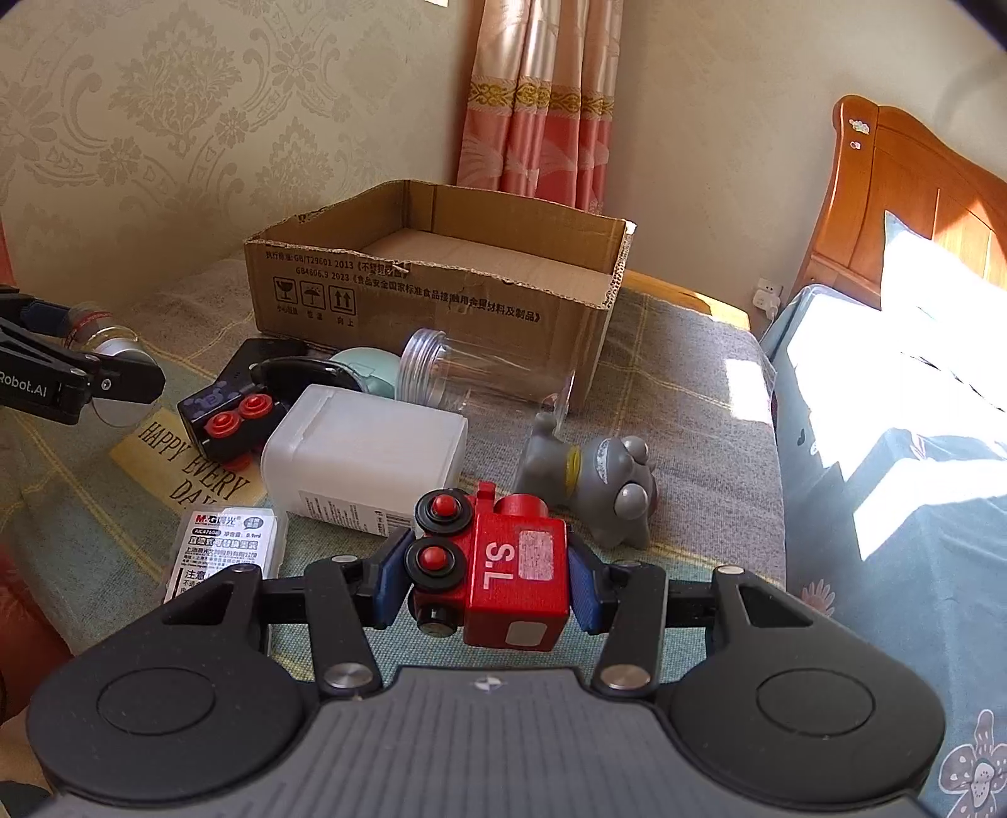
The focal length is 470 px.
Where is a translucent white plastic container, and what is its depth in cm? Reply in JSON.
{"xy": [347, 458], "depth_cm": 19.2}
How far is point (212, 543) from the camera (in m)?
0.182
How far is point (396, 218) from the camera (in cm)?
46.7
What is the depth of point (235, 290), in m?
0.368
